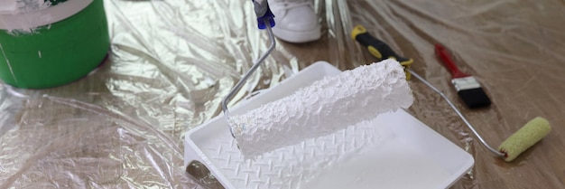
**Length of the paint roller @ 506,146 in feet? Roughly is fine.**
1 foot

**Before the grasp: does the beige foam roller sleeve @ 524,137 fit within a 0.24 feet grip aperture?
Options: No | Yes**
Yes

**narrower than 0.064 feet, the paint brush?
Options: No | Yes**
No

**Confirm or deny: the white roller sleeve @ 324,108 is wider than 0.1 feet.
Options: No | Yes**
Yes

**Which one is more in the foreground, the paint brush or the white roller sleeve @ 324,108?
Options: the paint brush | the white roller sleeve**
the white roller sleeve

